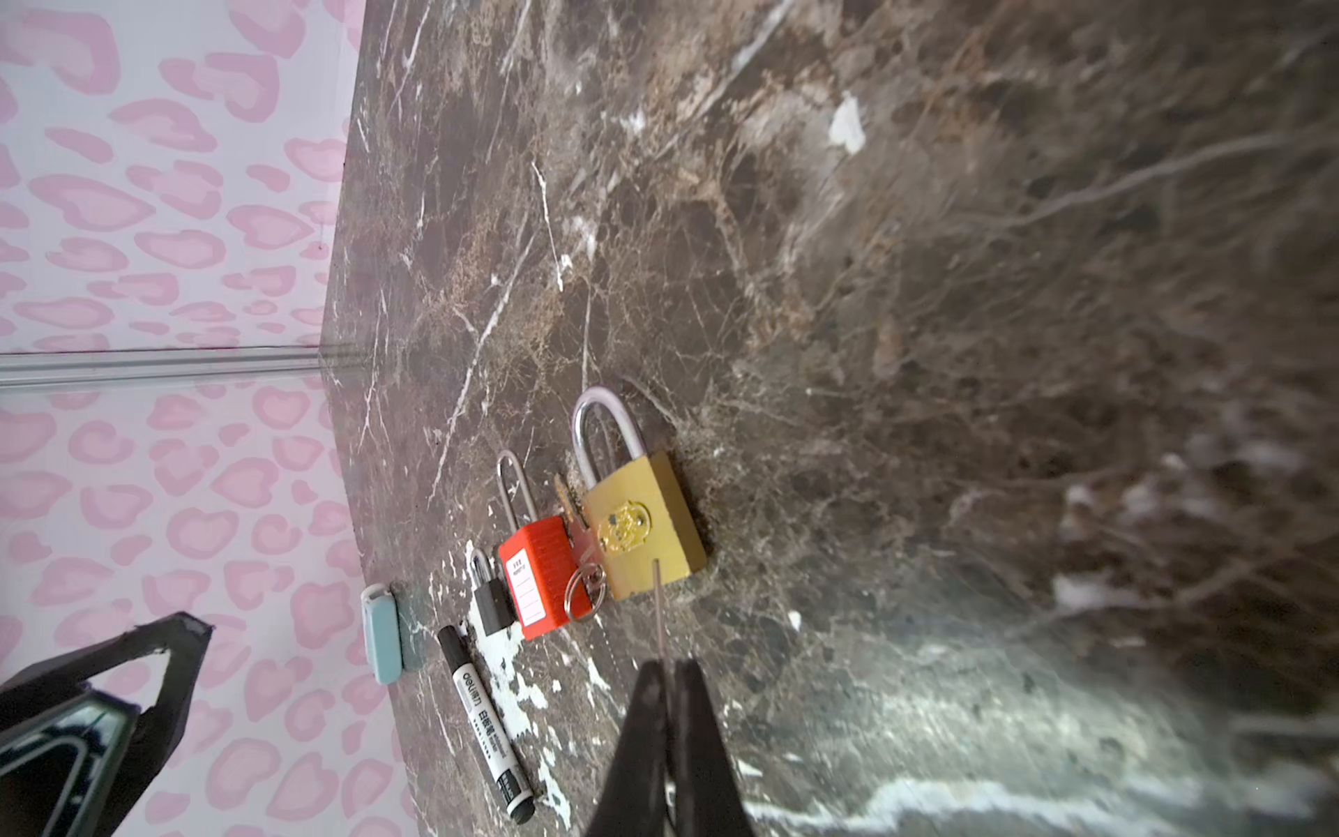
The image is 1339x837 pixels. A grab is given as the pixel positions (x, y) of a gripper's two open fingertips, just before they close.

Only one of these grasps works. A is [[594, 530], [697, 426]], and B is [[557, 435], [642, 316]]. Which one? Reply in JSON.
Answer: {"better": "A", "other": "slips"}

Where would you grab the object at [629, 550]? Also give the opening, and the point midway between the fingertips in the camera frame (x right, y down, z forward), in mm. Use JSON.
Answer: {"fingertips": [[593, 377], [679, 601]], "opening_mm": 85, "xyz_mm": [-12, 22, 175]}

